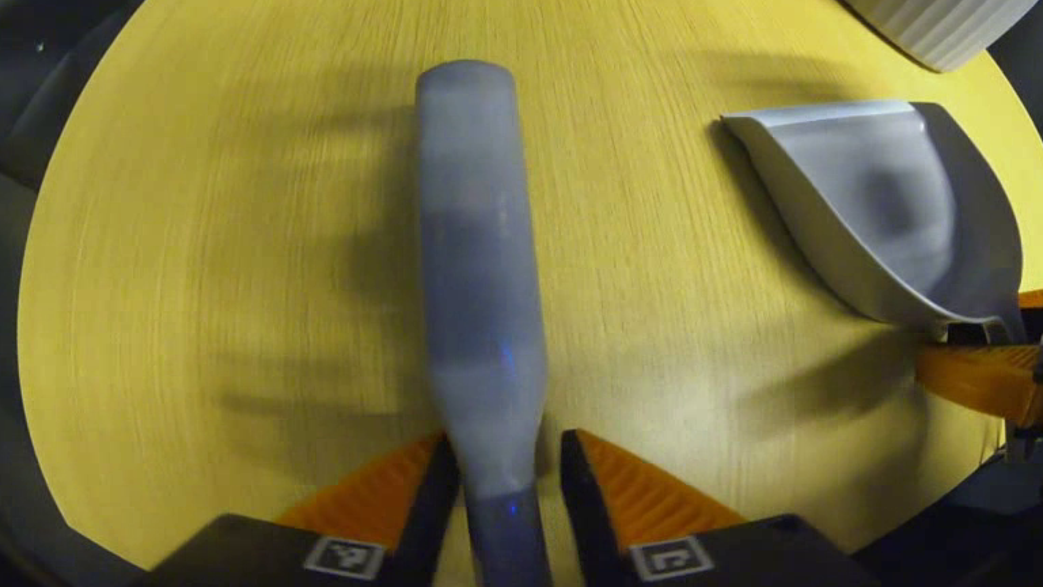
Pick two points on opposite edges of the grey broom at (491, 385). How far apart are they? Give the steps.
Physical span ≈ 3.2 cm
Endpoints: (432, 389), (546, 382)
Span in the image = √((546 - 432)² + (389 - 382)²) = 114 px
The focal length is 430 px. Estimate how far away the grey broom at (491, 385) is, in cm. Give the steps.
Depth = focal length × physical span / span in the image = 430 × 3.2 / 114 = 12.1 cm
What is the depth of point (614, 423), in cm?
15.9
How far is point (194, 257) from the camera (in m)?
0.17
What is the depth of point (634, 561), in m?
0.06
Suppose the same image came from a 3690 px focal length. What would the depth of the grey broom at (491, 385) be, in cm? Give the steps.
Depth = focal length × physical span / span in the image = 3690 × 3.2 / 114 = 103.6 cm
